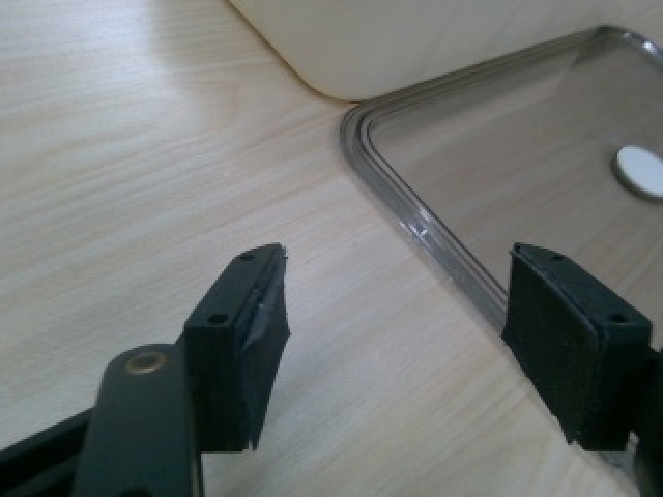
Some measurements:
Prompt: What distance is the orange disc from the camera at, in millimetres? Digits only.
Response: Not in the image

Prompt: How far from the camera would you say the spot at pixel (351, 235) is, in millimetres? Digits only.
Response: 172

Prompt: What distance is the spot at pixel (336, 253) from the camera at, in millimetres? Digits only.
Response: 166

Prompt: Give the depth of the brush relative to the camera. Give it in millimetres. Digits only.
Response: Not in this picture

